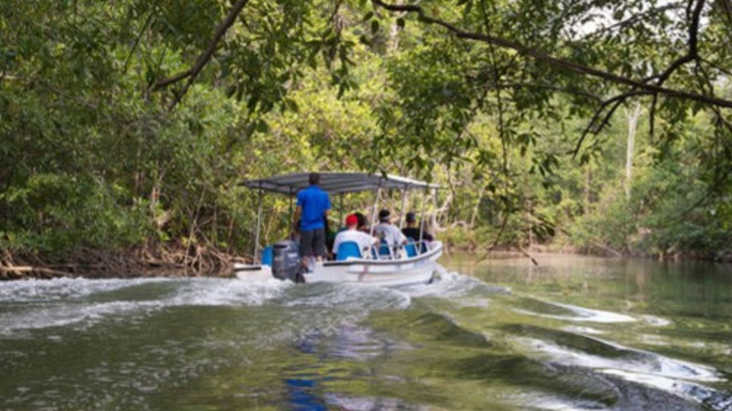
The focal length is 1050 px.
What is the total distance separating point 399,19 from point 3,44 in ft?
23.3

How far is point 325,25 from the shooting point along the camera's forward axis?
7030 millimetres

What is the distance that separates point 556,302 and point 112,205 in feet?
26.1

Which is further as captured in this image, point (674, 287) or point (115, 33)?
point (674, 287)

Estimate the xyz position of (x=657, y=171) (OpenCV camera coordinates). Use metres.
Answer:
(10.08, -1.17, 36.30)

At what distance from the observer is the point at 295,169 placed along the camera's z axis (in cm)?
2483

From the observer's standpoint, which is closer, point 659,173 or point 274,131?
point 274,131

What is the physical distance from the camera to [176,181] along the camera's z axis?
23.2m

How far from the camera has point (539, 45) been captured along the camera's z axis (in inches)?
409

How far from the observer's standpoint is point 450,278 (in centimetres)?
2117

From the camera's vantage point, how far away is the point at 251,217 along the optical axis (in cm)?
2516

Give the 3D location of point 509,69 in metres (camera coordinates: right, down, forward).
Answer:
(0.91, -0.86, 6.60)

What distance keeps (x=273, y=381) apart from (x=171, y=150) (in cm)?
1200

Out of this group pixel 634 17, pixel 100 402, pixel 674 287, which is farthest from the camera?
pixel 674 287

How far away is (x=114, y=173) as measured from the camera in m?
20.9

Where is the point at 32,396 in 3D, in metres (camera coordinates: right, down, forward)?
(-2.21, 1.27, 7.08)

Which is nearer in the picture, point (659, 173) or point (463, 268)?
point (463, 268)

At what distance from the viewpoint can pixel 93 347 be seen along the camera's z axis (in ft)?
31.8

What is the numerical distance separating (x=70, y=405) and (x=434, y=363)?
11.3 feet

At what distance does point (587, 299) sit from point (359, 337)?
774 cm

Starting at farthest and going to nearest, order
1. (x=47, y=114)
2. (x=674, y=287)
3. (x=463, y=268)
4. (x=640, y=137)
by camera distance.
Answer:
1. (x=640, y=137)
2. (x=463, y=268)
3. (x=674, y=287)
4. (x=47, y=114)

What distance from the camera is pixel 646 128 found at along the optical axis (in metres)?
46.2

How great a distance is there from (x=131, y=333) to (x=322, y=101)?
14639mm
